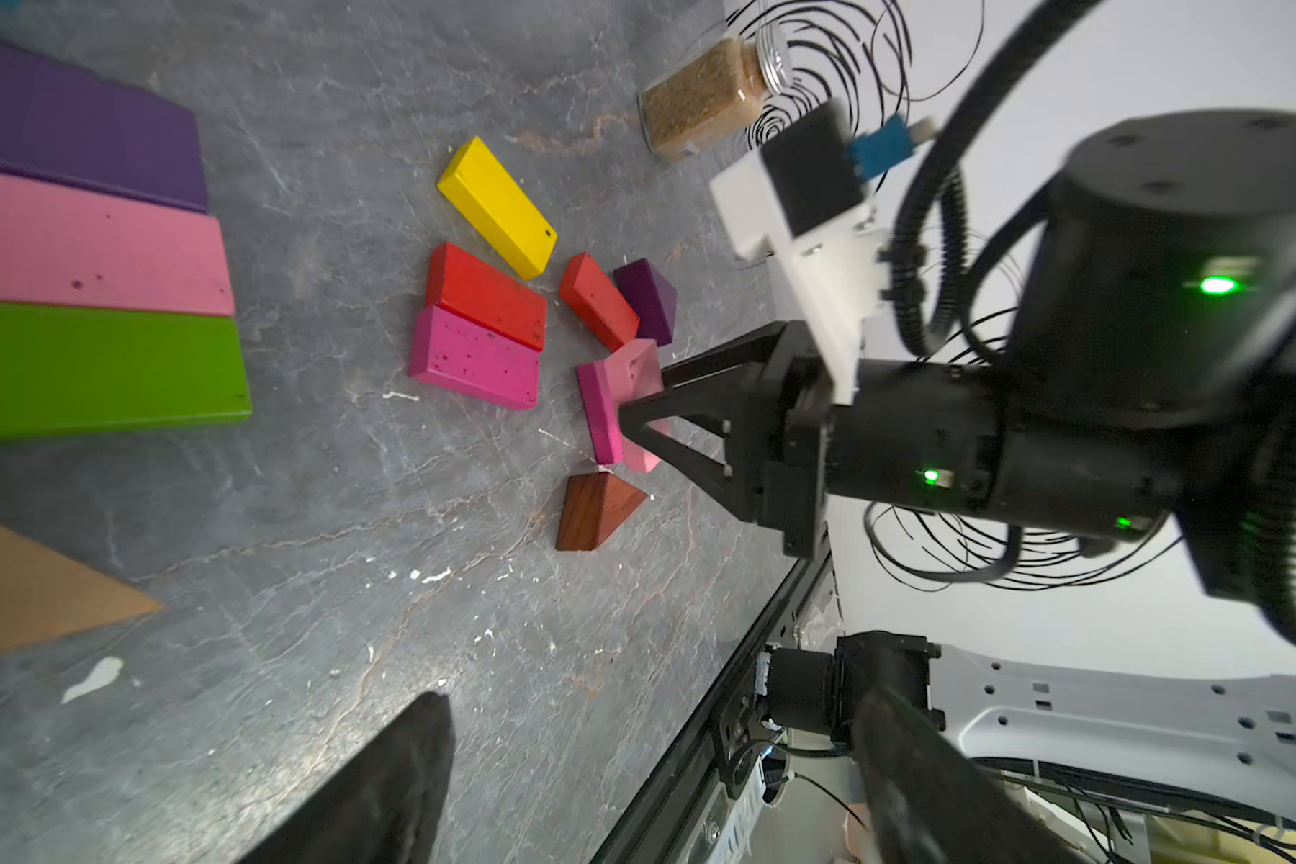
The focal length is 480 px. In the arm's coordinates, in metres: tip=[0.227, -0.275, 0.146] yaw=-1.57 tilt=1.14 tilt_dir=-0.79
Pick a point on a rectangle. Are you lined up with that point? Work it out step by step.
Rectangle: pixel (78, 373)
Where the gripper would land if it went straight down: (319, 643)
Offset right in the image ≈ -0.070 m
Offset up in the image ≈ 0.071 m
Image right, in the arm's axes = (cos(yaw), sin(yaw)) = (cos(-1.57), sin(-1.57)) = (0.001, -1.000)
Image up, in the arm's axes = (-sin(yaw), cos(yaw)) = (1.000, 0.001)
Move = offset right × image right + offset up × image up = -0.070 × (0.001, -1.000) + 0.071 × (1.000, 0.001) = (0.071, 0.070) m
New position = tip + move = (0.227, -0.275) + (0.071, 0.070) = (0.298, -0.205) m
Length of the move = √(0.071² + 0.070²) = 0.100 m
Lined up (within 0.02 m)? 0.100 ≥ 0.02, so no
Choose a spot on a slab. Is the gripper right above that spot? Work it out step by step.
Slab: pixel (78, 130)
Where the gripper would land if it went straight down: (319, 643)
Offset right in the image ≈ -0.080 m
Offset up in the image ≈ 0.131 m
Image right, in the arm's axes = (cos(yaw), sin(yaw)) = (cos(-1.57), sin(-1.57)) = (0.001, -1.000)
Image up, in the arm's axes = (-sin(yaw), cos(yaw)) = (1.000, 0.001)
Move = offset right × image right + offset up × image up = -0.080 × (0.001, -1.000) + 0.131 × (1.000, 0.001) = (0.131, 0.080) m
New position = tip + move = (0.227, -0.275) + (0.131, 0.080) = (0.358, -0.195) m
Length of the move = √(0.131² + 0.080²) = 0.153 m
Lined up (within 0.02 m)? 0.153 ≥ 0.02, so no
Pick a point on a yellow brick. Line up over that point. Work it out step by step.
Yellow brick: pixel (477, 184)
Where the gripper would land if it went straight down: (319, 643)
Offset right in the image ≈ 0.037 m
Offset up in the image ≈ 0.192 m
Image right, in the arm's axes = (cos(yaw), sin(yaw)) = (cos(-1.57), sin(-1.57)) = (0.001, -1.000)
Image up, in the arm's axes = (-sin(yaw), cos(yaw)) = (1.000, 0.001)
Move = offset right × image right + offset up × image up = 0.037 × (0.001, -1.000) + 0.192 × (1.000, 0.001) = (0.192, -0.037) m
New position = tip + move = (0.227, -0.275) + (0.192, -0.037) = (0.419, -0.312) m
Length of the move = √(0.192² + (-0.037)²) = 0.196 m
Lined up already (within 0.02 m)? 0.196 ≥ 0.02, so no
